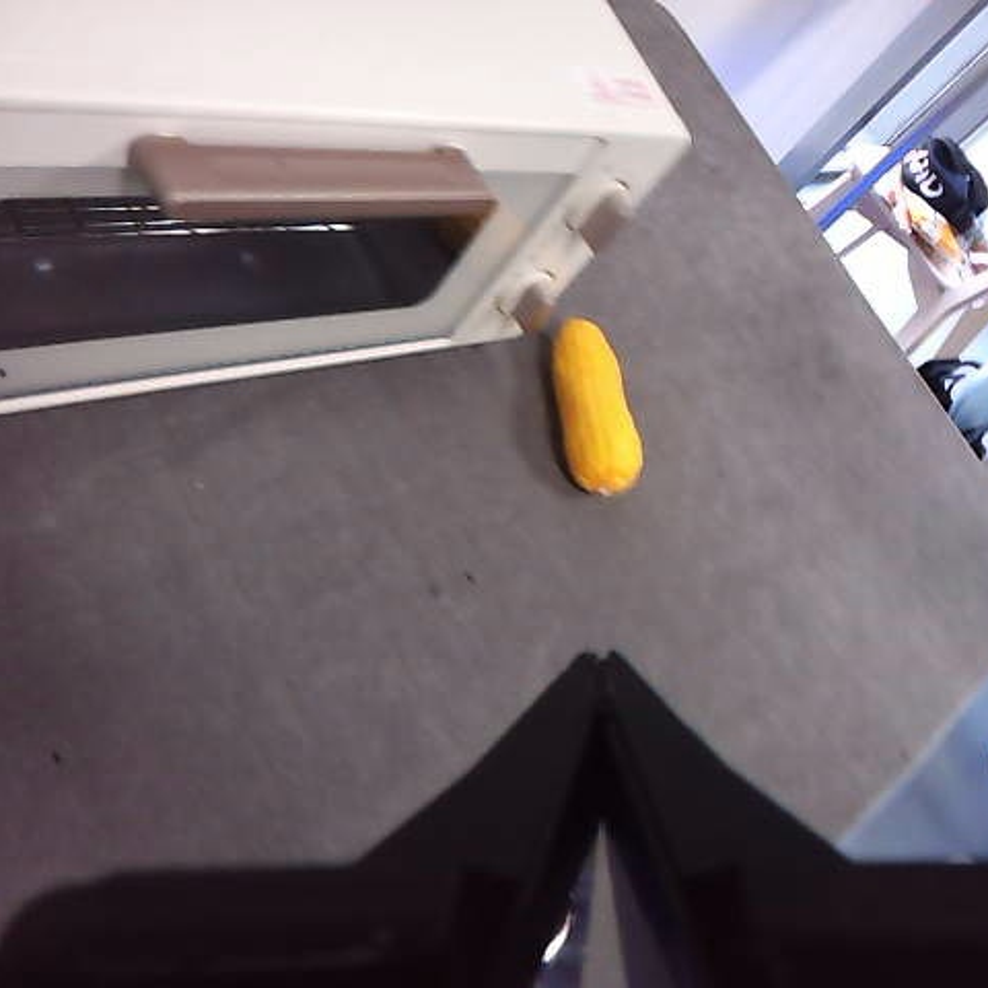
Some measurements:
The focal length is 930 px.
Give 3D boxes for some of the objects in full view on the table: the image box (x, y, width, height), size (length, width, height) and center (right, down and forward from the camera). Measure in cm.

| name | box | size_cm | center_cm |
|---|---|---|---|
| yellow zucchini | [552, 319, 90, 177] | [12.5, 4.0, 4.5] | [5.7, -5.4, 60.6] |

